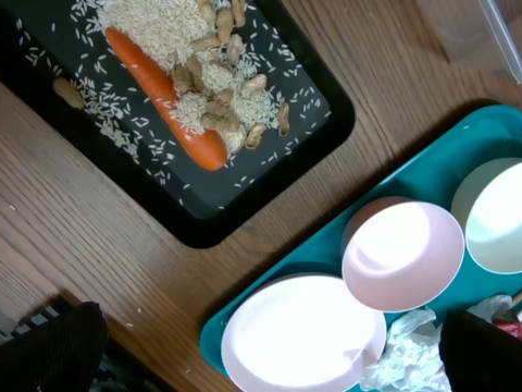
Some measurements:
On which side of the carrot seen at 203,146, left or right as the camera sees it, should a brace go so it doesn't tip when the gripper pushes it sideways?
left

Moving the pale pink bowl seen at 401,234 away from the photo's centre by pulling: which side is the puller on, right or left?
right

